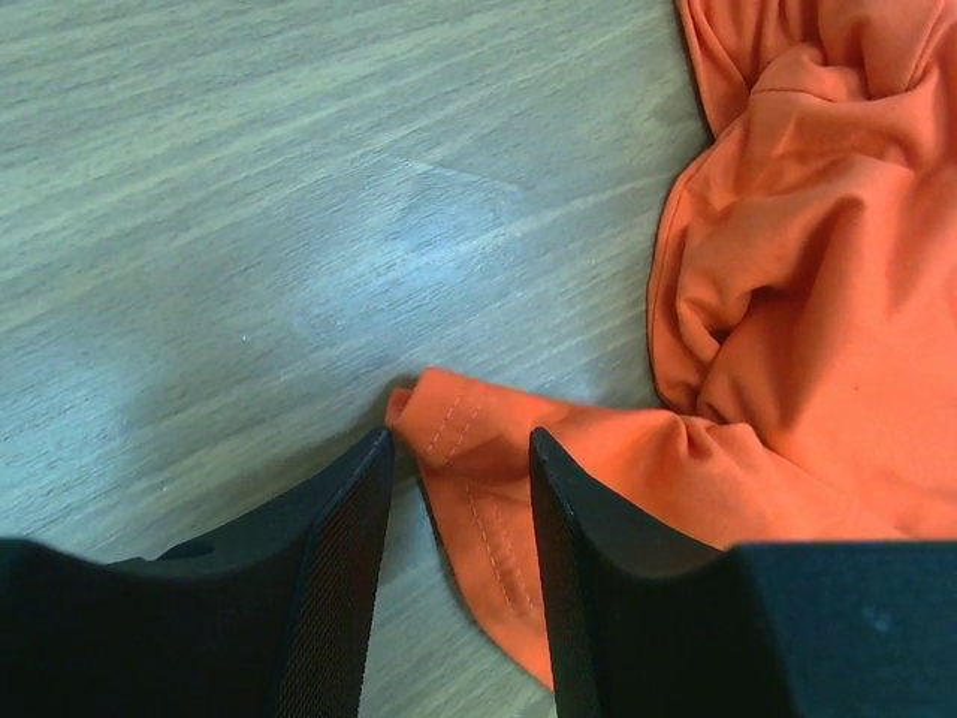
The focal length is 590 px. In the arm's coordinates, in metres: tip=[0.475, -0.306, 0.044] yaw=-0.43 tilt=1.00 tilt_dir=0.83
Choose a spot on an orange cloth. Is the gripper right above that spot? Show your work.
Orange cloth: pixel (802, 290)
Going straight down, the gripper lands at: (451, 438)
Gap right in the picture ≈ 0.102 m
Gap up in the picture ≈ 0.042 m
Picture right, in the arm's axes = (cos(yaw), sin(yaw)) = (cos(-0.43), sin(-0.43)) = (0.909, -0.417)
Picture up, in the arm's axes = (-sin(yaw), cos(yaw)) = (0.417, 0.909)
Move = gap right × picture right + gap up × picture up = 0.102 × (0.909, -0.417) + 0.042 × (0.417, 0.909) = (0.110, -0.004) m
New position = tip + move = (0.475, -0.306) + (0.110, -0.004) = (0.585, -0.310) m
Length of the move = √(0.110² + (-0.004)²) = 0.110 m
Lined up (within 0.02 m)? 0.110 ≥ 0.02, so no
